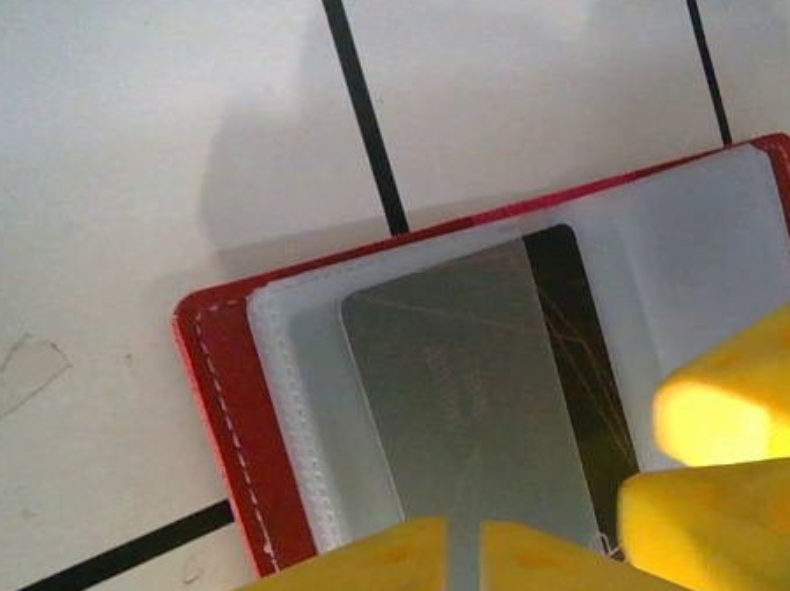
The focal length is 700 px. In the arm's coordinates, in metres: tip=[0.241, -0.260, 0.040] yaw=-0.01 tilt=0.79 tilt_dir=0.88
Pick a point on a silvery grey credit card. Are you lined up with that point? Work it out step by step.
Silvery grey credit card: at (454, 405)
Spot straight below the gripper: (390, 527)
Offset right in the picture ≈ 0.011 m
Offset up in the picture ≈ 0.020 m
Picture right, in the arm's axes = (cos(yaw), sin(yaw)) = (cos(-0.01), sin(-0.01)) = (1.000, -0.010)
Picture up, in the arm's axes = (-sin(yaw), cos(yaw)) = (0.010, 1.000)
Move = offset right * picture right + offset up * picture up = 0.011 * (1.000, -0.010) + 0.020 * (0.010, 1.000) = (0.011, 0.020) m
New position = tip + move = (0.241, -0.260) + (0.011, 0.020) = (0.252, -0.240) m
Length of the move = sqrt(0.011^2 + 0.020^2) = 0.023 m
Lined up (within 0.02 m)? 0.023 >= 0.02, so no
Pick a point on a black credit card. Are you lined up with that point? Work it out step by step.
Black credit card: at (569, 333)
Spot straight below the gripper: (390, 527)
Offset right in the picture ≈ 0.038 m
Offset up in the picture ≈ 0.033 m
Picture right, in the arm's axes = (cos(yaw), sin(yaw)) = (cos(-0.01), sin(-0.01)) = (1.000, -0.010)
Picture up, in the arm's axes = (-sin(yaw), cos(yaw)) = (0.010, 1.000)
Move = offset right * picture right + offset up * picture up = 0.038 * (1.000, -0.010) + 0.033 * (0.010, 1.000) = (0.038, 0.033) m
New position = tip + move = (0.241, -0.260) + (0.038, 0.033) = (0.279, -0.227) m
Length of the move = sqrt(0.038^2 + 0.033^2) = 0.050 m
Lined up (within 0.02 m)? 0.050 >= 0.02, so no
